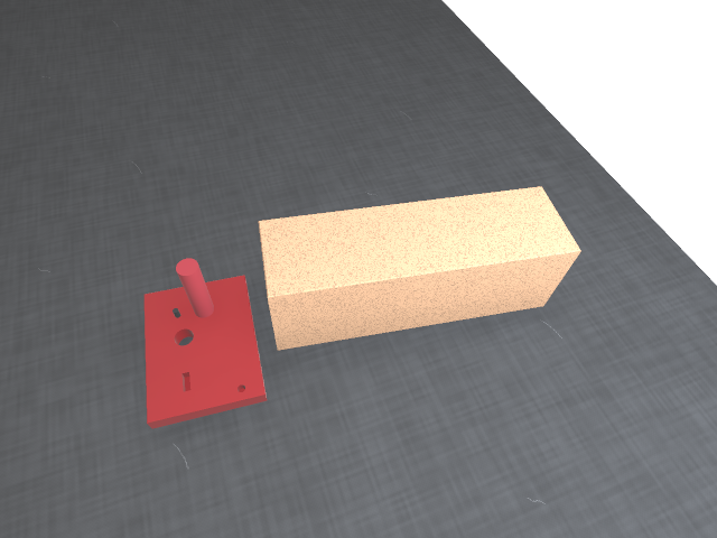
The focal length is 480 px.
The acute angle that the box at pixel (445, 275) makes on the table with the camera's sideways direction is 12 degrees.
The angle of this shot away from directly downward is 36 degrees.
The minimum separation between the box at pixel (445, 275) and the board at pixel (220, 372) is 0.6 in.
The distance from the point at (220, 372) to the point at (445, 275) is 7.2 in.
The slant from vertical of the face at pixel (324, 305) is 0 degrees.
